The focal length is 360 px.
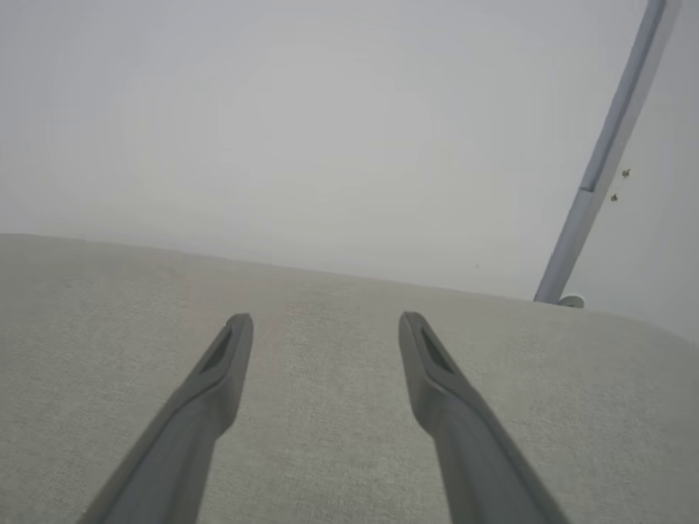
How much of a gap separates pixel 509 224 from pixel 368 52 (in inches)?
12.60

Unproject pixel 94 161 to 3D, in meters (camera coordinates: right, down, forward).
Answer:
(-0.450, -0.179, 0.591)

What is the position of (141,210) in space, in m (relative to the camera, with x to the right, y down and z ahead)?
(-0.381, -0.094, 0.627)

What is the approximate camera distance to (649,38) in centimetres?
47.0

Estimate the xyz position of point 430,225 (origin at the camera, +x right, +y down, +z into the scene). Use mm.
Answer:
(126, -58, 578)

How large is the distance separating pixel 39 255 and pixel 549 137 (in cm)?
70.3

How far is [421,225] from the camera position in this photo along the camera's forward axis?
0.58m

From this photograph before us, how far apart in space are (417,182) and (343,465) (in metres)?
0.41

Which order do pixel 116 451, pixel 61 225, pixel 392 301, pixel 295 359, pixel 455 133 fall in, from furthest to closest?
pixel 61 225 > pixel 455 133 > pixel 392 301 > pixel 295 359 > pixel 116 451

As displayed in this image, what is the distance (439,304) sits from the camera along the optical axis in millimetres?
412

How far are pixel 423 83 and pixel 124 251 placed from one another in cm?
46.4

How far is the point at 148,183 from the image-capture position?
599 mm

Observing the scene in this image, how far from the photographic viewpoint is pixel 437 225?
57.8cm

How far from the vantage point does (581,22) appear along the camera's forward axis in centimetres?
42.7

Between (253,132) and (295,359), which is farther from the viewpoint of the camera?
(253,132)

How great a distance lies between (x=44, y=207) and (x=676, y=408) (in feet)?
3.17

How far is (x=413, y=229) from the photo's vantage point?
58.5 centimetres

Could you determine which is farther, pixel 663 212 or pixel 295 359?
pixel 663 212

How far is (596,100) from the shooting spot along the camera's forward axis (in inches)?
18.31

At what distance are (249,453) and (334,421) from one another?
64 millimetres

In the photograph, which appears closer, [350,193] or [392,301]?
[392,301]

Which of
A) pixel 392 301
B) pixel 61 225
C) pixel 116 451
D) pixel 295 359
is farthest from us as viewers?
pixel 61 225

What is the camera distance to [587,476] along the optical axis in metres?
0.25
